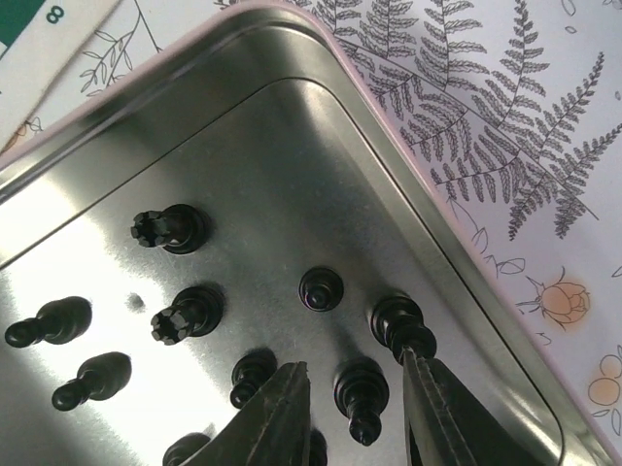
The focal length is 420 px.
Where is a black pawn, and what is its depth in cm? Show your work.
Pixel: (59, 324)
Opposite edges: (43, 305), (53, 344)
Size in the image = √((53 − 43)² + (344 − 305)²) = 40 px
Physical size ≈ 1.3 cm
Depth = focal length × physical size ÷ size in the image = 420 × 1.3 ÷ 40 = 13.7 cm
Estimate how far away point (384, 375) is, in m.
0.154
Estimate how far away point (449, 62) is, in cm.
15.6
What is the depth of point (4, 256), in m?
0.144
